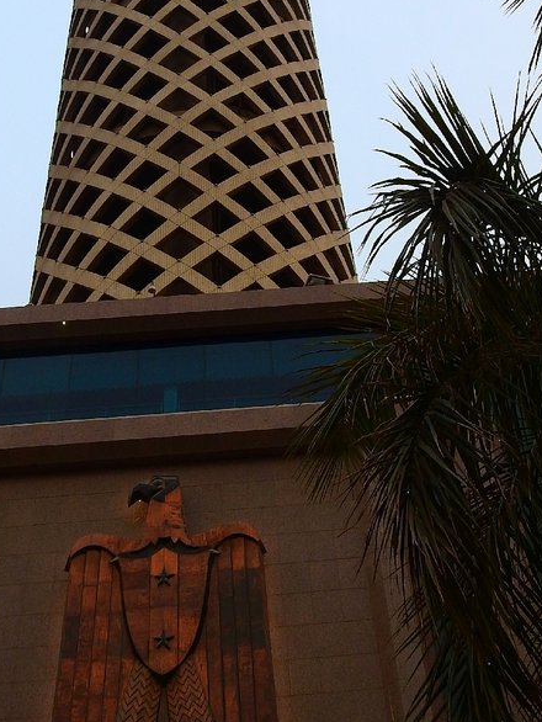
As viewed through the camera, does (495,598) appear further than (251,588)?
No

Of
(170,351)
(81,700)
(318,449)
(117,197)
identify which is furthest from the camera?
(117,197)

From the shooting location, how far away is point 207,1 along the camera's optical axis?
30.1 meters

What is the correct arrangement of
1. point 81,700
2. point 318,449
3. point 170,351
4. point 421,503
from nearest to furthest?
point 421,503 → point 318,449 → point 81,700 → point 170,351

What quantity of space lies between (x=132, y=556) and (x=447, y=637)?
913 centimetres

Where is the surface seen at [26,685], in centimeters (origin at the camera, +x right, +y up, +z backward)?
(-306, -403, -1496)

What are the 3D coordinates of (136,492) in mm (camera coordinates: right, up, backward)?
(-1866, -1789, -16167)

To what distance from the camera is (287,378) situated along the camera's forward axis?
18.2 meters

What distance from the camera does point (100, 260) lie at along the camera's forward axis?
83.5ft

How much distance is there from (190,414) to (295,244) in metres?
9.55

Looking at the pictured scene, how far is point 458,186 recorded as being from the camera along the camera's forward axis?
6.02m

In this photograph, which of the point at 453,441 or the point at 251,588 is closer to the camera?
the point at 453,441

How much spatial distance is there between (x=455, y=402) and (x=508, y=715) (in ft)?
5.53

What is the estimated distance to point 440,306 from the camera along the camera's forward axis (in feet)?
20.9

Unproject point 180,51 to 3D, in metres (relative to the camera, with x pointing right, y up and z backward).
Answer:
(-2.35, 7.98, -28.80)

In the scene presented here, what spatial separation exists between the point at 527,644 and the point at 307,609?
31.0ft

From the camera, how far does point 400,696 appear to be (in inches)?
574

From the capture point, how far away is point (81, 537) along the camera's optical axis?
16060mm

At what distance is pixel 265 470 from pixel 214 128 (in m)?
13.0

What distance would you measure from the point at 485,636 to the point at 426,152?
8.25 feet

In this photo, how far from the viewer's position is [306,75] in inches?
1187

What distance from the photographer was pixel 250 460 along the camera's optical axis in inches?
676

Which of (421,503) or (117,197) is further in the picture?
(117,197)
